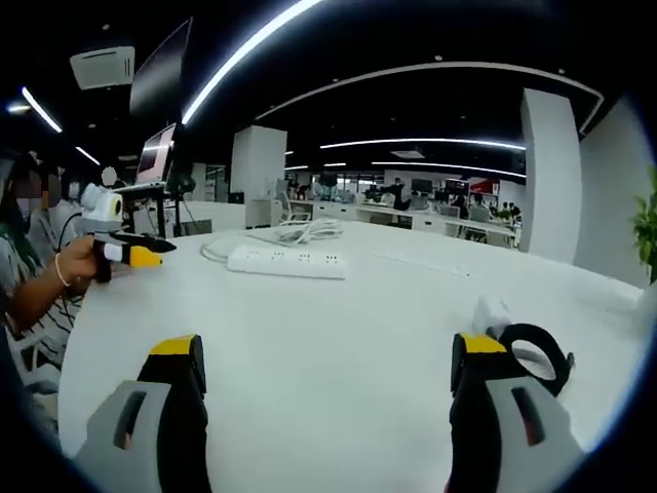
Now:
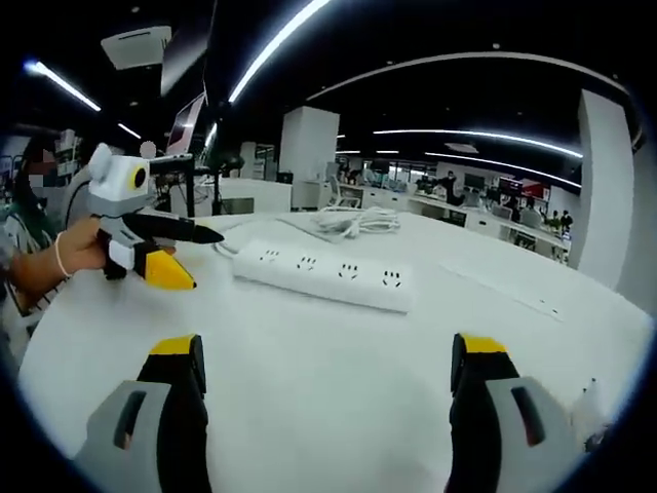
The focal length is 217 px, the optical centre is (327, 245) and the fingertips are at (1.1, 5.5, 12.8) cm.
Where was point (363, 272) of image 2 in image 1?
[313, 258]
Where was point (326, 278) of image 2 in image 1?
[290, 264]
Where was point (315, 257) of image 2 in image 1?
[283, 251]
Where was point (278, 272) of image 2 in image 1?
[260, 264]
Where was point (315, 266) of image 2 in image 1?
[283, 257]
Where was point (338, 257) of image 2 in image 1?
[297, 251]
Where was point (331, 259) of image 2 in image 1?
[292, 253]
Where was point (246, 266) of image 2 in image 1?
[237, 263]
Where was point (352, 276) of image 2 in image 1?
[307, 260]
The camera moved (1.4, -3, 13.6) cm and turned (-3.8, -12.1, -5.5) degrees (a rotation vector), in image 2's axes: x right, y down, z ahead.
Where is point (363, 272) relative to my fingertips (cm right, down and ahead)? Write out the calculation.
In image 1: (313, 258)
Lens distortion: small
Corrected for the turn = (313, 258) rotated by (3.8, 12.1, 5.5) degrees = (359, 244)
Disparity in y = 244 - 272 = -28 px
Pixels from centre = 244 - 245 = -1 px
Depth = (focal length × move down - pixels from centre × move ahead) / disparity = (217 × (-3) - (-1) × 13.6) / (-28) = (-651 - (-13.6)) / (-28) = -637.4 / (-28) = 22.8 cm
Right of the camera = (x - centre x) × depth / focal length = (363 - 327) × 22.8 / 217 = 3.8 cm
Down from the camera = (y - centre y) × depth / focal length = (272 - 245) × 22.8 / 217 = 2.8 cm
From the fingertips = (right, down, depth) - fingertips = (3.8, 2.8, 22.8) - (1.1, 5.5, 12.8) = (2.7, -2.7, 10.0) cm
Would closing now pinch that exact spot? no
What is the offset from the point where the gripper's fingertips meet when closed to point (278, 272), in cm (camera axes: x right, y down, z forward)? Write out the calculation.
In image 1: (260, 264)
Lens distortion: too large to triangulate
Depth by eye ≈ 23.0 cm
Right of the camera = (x - centre x) × depth / focal length = (278 - 327) × 23.0 / 217 = -5.2 cm
Down from the camera = (y - centre y) × depth / focal length = (272 - 245) × 23.0 / 217 = 2.9 cm
From the fingertips = (right, down, depth) - fingertips = (-5.2, 2.9, 23.0) - (1.1, 5.5, 12.8) = (-6.3, -2.6, 10.2) cm
Would closing now pinch that exact spot? no
